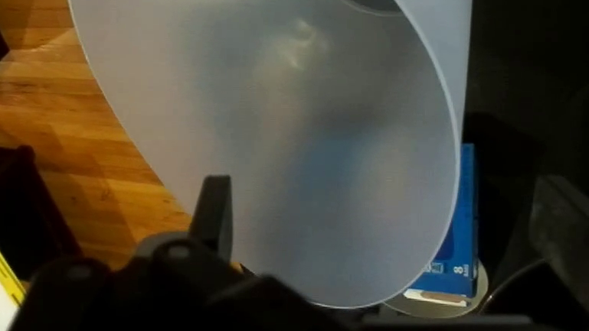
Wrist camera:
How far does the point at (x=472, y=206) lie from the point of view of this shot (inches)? Looking through the camera, the point at (x=472, y=206) is about 24.2 in away.
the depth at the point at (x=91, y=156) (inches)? Relative to the camera, the point at (x=91, y=156) sits at a depth of 90.1 in.
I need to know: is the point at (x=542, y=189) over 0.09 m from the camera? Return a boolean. True
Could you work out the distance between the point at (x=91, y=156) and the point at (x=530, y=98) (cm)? The straight-line distance between the point at (x=91, y=156) and the point at (x=530, y=98) is 202.0 cm.
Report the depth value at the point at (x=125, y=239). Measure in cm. Along the camera's viewing axis, the point at (x=125, y=239) is 258.2 cm out.
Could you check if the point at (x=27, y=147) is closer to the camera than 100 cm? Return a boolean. False
